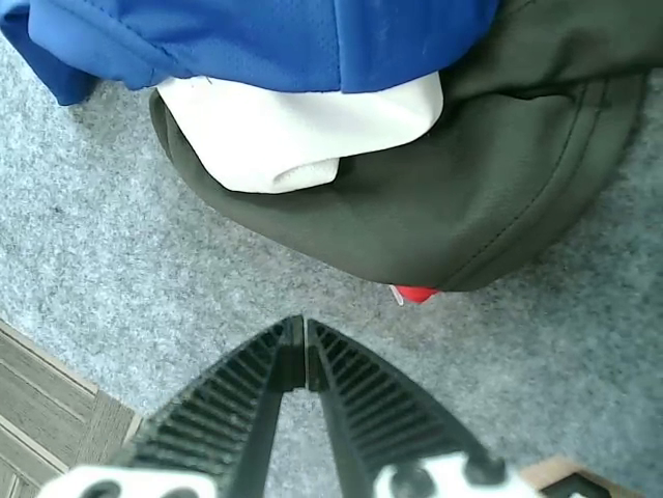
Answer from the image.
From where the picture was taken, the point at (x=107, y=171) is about 0.249m away.
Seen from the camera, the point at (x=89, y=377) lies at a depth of 0.259m.
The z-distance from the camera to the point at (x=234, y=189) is 0.171m.
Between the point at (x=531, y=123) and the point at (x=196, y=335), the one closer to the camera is the point at (x=531, y=123).
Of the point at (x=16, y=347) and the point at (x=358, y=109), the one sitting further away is the point at (x=16, y=347).
